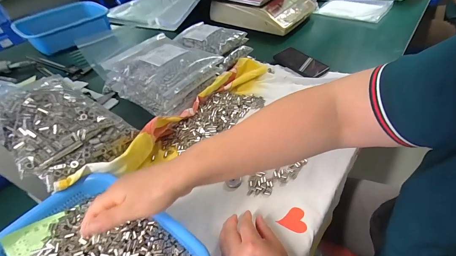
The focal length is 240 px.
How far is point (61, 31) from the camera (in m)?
0.858
